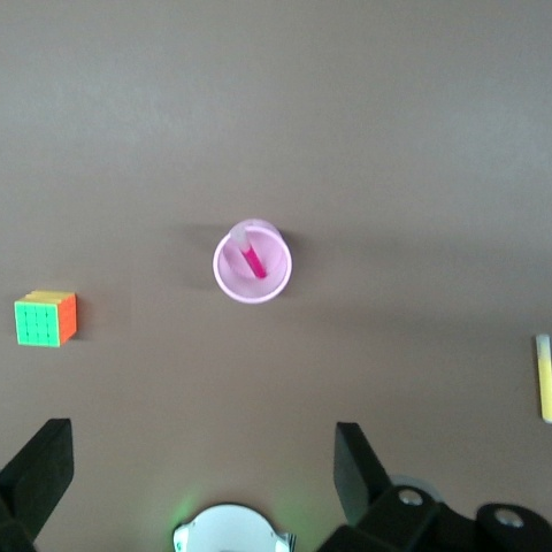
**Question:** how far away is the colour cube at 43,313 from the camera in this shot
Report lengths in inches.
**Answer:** It's 23.3 in away.

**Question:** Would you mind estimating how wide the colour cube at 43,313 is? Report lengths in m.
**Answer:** 0.080 m

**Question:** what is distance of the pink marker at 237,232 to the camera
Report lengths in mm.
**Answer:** That's 496 mm.

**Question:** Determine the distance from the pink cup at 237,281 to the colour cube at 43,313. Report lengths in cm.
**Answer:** 26.2 cm or so.

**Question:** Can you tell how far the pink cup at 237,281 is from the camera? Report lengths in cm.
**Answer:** The camera is 57.7 cm from the pink cup at 237,281.

